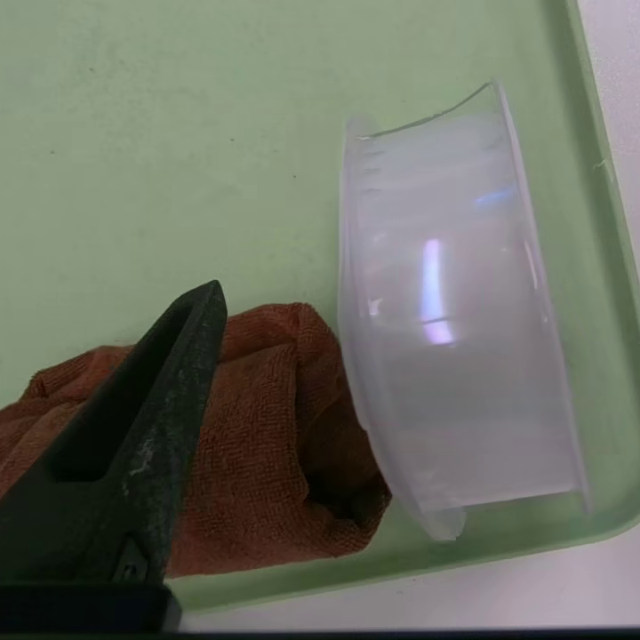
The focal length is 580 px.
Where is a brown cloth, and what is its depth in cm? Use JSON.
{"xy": [286, 490], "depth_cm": 15.3}
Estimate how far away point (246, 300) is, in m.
0.208
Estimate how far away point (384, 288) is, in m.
0.101
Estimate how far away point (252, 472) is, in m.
0.153
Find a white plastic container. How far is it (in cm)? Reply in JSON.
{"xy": [448, 323], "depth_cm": 10.0}
